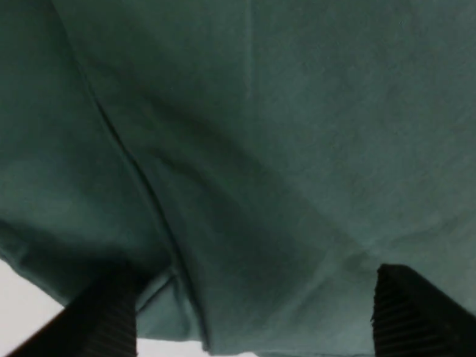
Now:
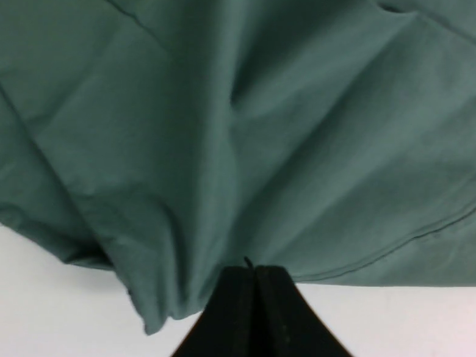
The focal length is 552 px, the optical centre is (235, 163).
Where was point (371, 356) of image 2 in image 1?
out of view
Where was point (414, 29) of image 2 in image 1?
out of view
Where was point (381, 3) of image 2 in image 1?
out of view
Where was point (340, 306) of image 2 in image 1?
out of view
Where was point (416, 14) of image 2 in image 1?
out of view
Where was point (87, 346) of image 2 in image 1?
out of view
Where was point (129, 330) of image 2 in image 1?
out of view
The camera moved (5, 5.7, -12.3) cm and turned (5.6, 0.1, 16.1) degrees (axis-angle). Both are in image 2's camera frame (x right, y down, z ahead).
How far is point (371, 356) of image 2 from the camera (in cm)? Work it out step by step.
Same point in image 1: out of view, so can't triangulate
Depth ≈ 29.5 cm
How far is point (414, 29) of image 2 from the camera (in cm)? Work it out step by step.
Same point in image 1: out of view, so can't triangulate
Depth ≈ 27.5 cm
